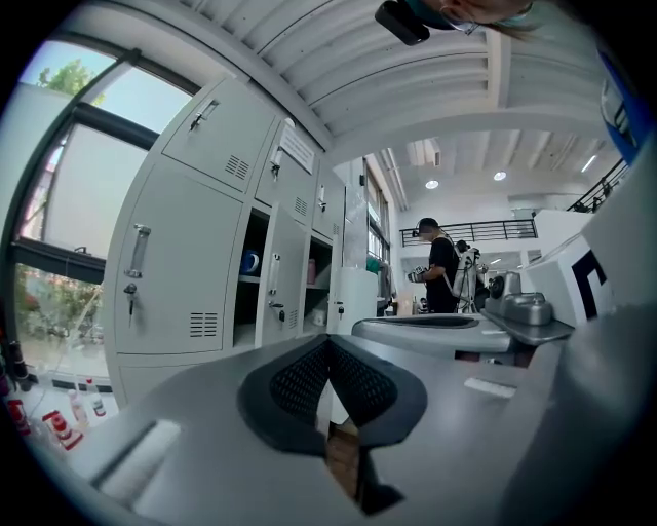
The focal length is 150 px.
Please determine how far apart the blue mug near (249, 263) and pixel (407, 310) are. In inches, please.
192.6
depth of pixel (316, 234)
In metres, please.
0.718
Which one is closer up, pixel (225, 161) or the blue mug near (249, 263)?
pixel (225, 161)
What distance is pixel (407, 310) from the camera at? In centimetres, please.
431.3
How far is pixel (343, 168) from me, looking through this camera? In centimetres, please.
210.0
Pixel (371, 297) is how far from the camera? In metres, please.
1.150
